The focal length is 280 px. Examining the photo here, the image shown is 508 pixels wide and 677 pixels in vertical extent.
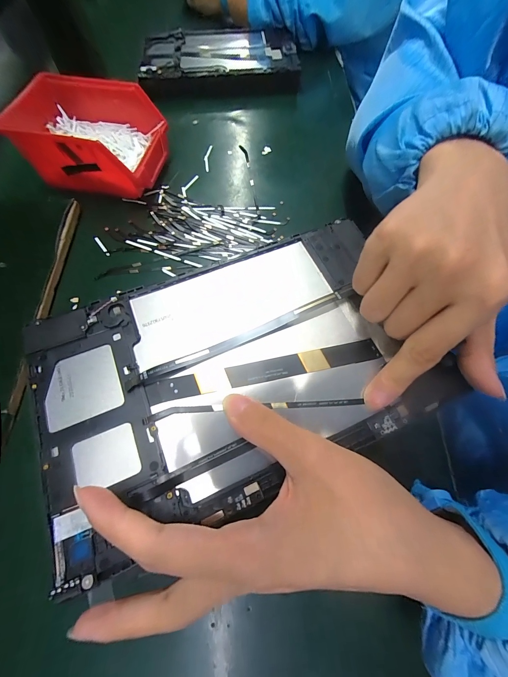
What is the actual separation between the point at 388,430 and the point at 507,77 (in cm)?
26.8

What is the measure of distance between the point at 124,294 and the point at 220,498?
0.139 m

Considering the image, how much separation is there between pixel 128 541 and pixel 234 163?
404mm

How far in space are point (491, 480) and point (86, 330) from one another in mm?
390

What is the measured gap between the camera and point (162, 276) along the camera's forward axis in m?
0.290

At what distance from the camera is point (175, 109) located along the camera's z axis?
41.5 centimetres

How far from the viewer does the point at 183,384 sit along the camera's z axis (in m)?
0.165

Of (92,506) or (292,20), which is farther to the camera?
(292,20)

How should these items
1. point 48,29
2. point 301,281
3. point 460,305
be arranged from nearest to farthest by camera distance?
point 460,305, point 301,281, point 48,29

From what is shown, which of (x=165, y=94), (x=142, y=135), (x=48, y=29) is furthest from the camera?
(x=48, y=29)

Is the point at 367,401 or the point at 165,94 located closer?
the point at 367,401

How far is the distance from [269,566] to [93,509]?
73mm

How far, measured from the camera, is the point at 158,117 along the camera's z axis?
12.86 inches

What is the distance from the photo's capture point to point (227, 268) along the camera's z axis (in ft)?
0.667

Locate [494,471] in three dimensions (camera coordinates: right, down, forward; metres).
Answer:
(0.239, 0.133, 0.274)

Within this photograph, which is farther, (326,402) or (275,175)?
(275,175)

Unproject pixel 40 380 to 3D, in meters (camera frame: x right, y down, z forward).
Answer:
(-0.125, 0.025, 0.162)

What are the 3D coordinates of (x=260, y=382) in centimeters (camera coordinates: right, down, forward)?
(0.4, 2.7, 16.6)

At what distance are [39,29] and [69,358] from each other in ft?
2.793

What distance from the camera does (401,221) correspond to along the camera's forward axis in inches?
5.58

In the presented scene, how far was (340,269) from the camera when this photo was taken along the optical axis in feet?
0.640

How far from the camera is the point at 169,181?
0.347 m

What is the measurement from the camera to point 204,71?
41.2 centimetres
